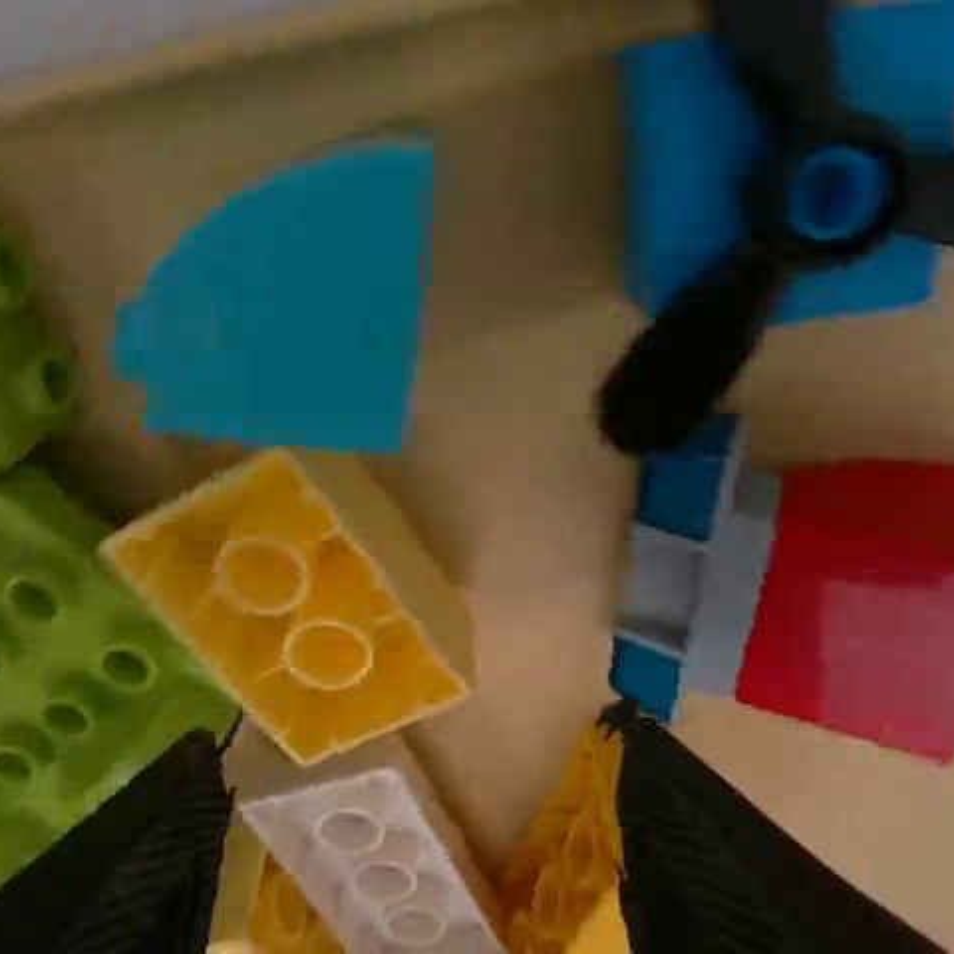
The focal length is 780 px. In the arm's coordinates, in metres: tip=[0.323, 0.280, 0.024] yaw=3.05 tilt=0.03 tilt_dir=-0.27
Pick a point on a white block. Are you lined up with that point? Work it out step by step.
White block: pixel (372, 845)
Where the gripper would land: (425, 650)
Gap right in the image ≈ -0.011 m
Gap up in the image ≈ -0.056 m
Image right, in the arm's axes = (cos(yaw), sin(yaw)) = (cos(3.05), sin(3.05)) = (-0.996, 0.091)
Image up, in the arm's axes = (-sin(yaw), cos(yaw)) = (-0.091, -0.996)
Move = gap right × image right + gap up × image up = -0.011 × (-0.996, 0.091) + (-0.056) × (-0.091, -0.996) = (0.016, 0.055) m
New position = tip + move = (0.323, 0.280) + (0.016, 0.055) = (0.339, 0.335) m
Distance to move = √(0.016² + 0.055²) = 0.057 m
Lined up (within 0.02 m)? 0.057 ≥ 0.02, so no
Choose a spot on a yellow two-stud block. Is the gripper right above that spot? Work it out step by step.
Yellow two-stud block: pixel (326, 621)
Where the gripper would land: (425, 650)
Gap right in the image ≈ -0.015 m
Gap up in the image ≈ 0.006 m
Image right, in the arm's axes = (cos(yaw), sin(yaw)) = (cos(3.05), sin(3.05)) = (-0.996, 0.091)
Image up, in the arm's axes = (-sin(yaw), cos(yaw)) = (-0.091, -0.996)
Move = gap right × image right + gap up × image up = -0.015 × (-0.996, 0.091) + 0.006 × (-0.091, -0.996) = (0.014, -0.007) m
New position = tip + move = (0.323, 0.280) + (0.014, -0.007) = (0.337, 0.273) m
Distance to move = √(0.014² + (-0.007)²) = 0.016 m
Lined up (within 0.02 m)? 0.016 < 0.02, so yes
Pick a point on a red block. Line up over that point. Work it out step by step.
Red block: pixel (879, 607)
Where the gripper would land: (425, 650)
Gap right in the image ≈ 0.061 m
Gap up in the image ≈ 0.012 m
Image right, in the arm's axes = (cos(yaw), sin(yaw)) = (cos(3.05), sin(3.05)) = (-0.996, 0.091)
Image up, in the arm's axes = (-sin(yaw), cos(yaw)) = (-0.091, -0.996)
Move = gap right × image right + gap up × image up = 0.061 × (-0.996, 0.091) + 0.012 × (-0.091, -0.996) = (-0.062, -0.006) m
New position = tip + move = (0.323, 0.280) + (-0.062, -0.006) = (0.261, 0.274) m
Distance to move = √((-0.062)² + (-0.006)²) = 0.062 m
Already lined up (within 0.02 m)? 0.062 ≥ 0.02, so no
